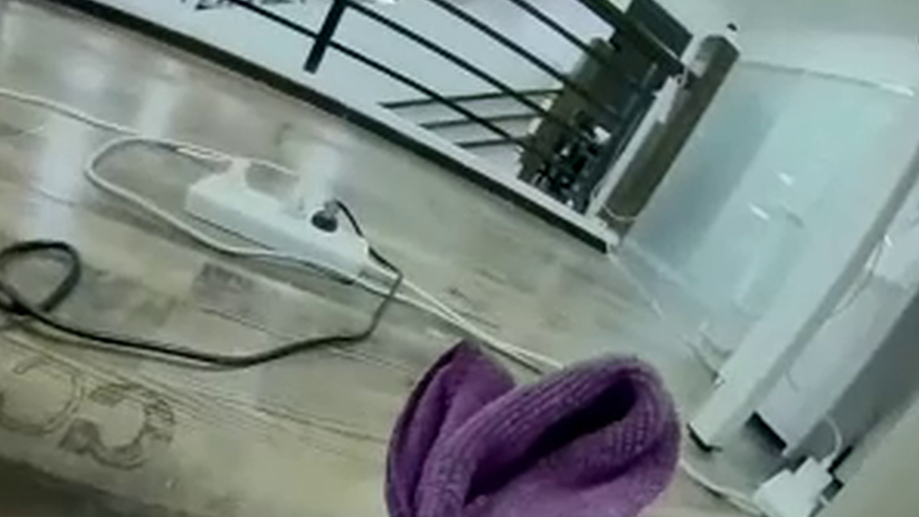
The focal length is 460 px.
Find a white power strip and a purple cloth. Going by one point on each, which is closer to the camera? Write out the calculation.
White power strip: at (230, 202), depth ≈ 50.1 cm
Purple cloth: at (505, 478), depth ≈ 9.8 cm
Comparison: 9.8 < 50.1
Answer: purple cloth
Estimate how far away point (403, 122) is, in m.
2.001
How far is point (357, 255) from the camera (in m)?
0.568
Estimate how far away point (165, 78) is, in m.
1.012
